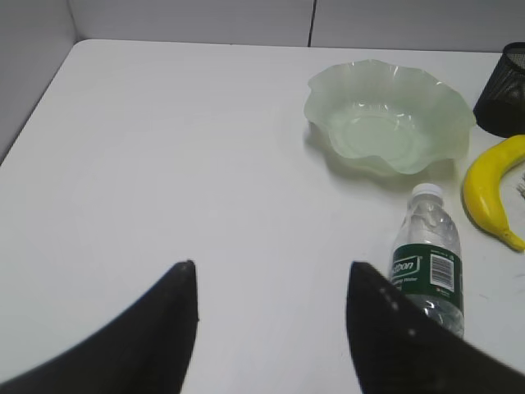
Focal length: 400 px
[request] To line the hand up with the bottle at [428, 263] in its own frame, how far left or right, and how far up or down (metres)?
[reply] 0.133 metres to the right and 0.107 metres down
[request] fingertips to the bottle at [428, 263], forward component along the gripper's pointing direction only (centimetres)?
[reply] 19.1 centimetres
